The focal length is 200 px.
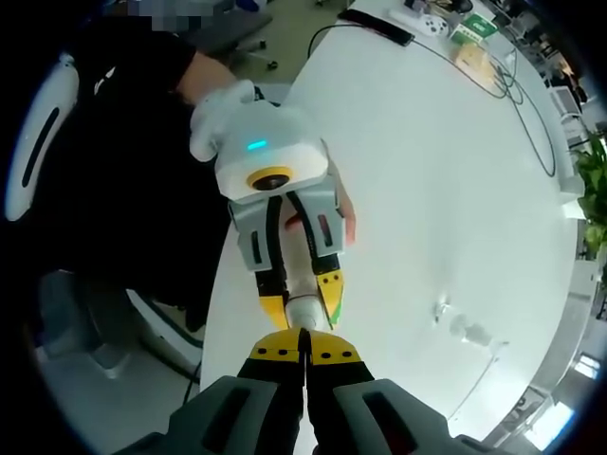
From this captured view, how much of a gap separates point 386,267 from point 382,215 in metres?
0.065

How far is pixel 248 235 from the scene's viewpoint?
0.162 meters

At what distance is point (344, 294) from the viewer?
23.7cm

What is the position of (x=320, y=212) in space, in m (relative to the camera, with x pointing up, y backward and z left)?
(0.017, -0.161, -0.006)

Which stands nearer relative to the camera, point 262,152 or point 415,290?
point 262,152

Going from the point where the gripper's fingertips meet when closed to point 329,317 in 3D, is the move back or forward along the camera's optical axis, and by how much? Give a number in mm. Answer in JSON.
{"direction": "forward", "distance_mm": 33}

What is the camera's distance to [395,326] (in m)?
0.238

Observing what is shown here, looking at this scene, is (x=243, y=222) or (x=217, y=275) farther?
(x=217, y=275)

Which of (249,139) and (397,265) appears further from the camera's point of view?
(397,265)

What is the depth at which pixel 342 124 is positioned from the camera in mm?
235

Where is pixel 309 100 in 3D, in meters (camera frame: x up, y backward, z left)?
(0.185, -0.234, 0.004)

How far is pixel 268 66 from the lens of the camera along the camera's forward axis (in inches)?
41.48

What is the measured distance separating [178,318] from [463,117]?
0.629 meters

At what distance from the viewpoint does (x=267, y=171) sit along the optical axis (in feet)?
0.343

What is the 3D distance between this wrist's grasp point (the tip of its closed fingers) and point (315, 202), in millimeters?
88

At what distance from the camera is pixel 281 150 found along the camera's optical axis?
0.096m

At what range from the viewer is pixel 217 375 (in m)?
0.232

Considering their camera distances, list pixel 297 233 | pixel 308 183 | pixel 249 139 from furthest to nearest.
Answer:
1. pixel 297 233
2. pixel 308 183
3. pixel 249 139

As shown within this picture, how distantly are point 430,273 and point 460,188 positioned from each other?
0.138m

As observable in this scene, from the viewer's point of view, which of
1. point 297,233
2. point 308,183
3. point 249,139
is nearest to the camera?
point 249,139

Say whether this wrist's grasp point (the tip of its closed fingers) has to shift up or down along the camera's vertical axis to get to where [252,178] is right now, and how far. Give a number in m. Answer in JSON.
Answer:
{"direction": "up", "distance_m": 0.087}

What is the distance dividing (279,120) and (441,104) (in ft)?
1.046

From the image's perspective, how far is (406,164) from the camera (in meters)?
0.237

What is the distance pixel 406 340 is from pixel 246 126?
309mm

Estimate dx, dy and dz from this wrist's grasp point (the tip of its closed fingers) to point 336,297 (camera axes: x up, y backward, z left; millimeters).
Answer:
(4, -30, -8)

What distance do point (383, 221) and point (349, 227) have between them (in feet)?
0.292

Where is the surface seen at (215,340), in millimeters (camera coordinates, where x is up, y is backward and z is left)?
(-150, -232, 136)
